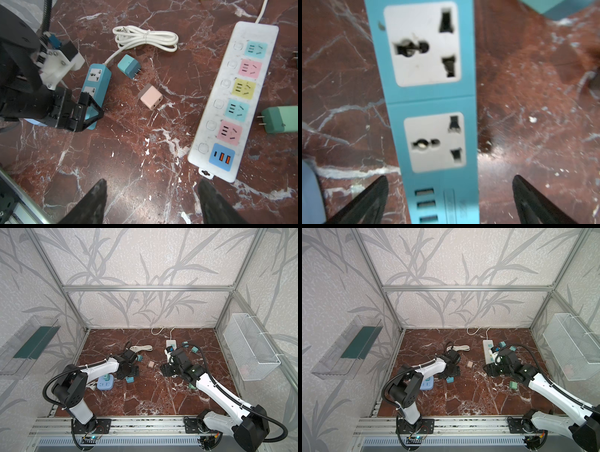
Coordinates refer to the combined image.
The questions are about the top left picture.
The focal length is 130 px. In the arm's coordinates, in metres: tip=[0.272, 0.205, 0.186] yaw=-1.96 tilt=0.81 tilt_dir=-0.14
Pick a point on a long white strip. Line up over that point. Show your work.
Long white strip: pixel (236, 91)
Where the gripper would land: (171, 166)
Gap right in the image: about 0.133 m
Gap up in the image: about 0.129 m
Image right, in the arm's axes = (cos(yaw), sin(yaw)) = (cos(-1.96), sin(-1.96)) = (-0.379, -0.925)
Image up, in the arm's axes = (-sin(yaw), cos(yaw)) = (0.925, -0.379)
Move = gap right * image right + gap up * image up = 0.133 * (-0.379, -0.925) + 0.129 * (0.925, -0.379) = (0.069, -0.172) m
Target = tip + move = (0.272, 0.205) + (0.069, -0.172) = (0.341, 0.033) m
Distance to move = sqrt(0.069^2 + (-0.172)^2) = 0.185 m
Lined up before the move (within 0.02 m)? 0.185 >= 0.02, so no
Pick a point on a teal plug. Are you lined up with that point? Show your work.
Teal plug: pixel (128, 66)
Where the gripper would land: (171, 166)
Gap right in the image: about -0.091 m
Gap up in the image: about 0.221 m
Image right, in the arm's axes = (cos(yaw), sin(yaw)) = (cos(-1.96), sin(-1.96)) = (-0.379, -0.925)
Image up, in the arm's axes = (-sin(yaw), cos(yaw)) = (0.925, -0.379)
Move = gap right * image right + gap up * image up = -0.091 * (-0.379, -0.925) + 0.221 * (0.925, -0.379) = (0.239, 0.000) m
Target = tip + move = (0.272, 0.205) + (0.239, 0.000) = (0.511, 0.205) m
Distance to move = sqrt(0.239^2 + 0.000^2) = 0.239 m
Lined up (within 0.02 m)? 0.239 >= 0.02, so no
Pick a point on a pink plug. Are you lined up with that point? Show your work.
Pink plug: pixel (151, 97)
Where the gripper would land: (171, 166)
Gap right in the image: about -0.034 m
Gap up in the image: about 0.136 m
Image right, in the arm's axes = (cos(yaw), sin(yaw)) = (cos(-1.96), sin(-1.96)) = (-0.379, -0.925)
Image up, in the arm's axes = (-sin(yaw), cos(yaw)) = (0.925, -0.379)
Move = gap right * image right + gap up * image up = -0.034 * (-0.379, -0.925) + 0.136 * (0.925, -0.379) = (0.139, -0.020) m
Target = tip + move = (0.272, 0.205) + (0.139, -0.020) = (0.411, 0.185) m
Distance to move = sqrt(0.139^2 + (-0.020)^2) = 0.140 m
Lined up (within 0.02 m)? 0.140 >= 0.02, so no
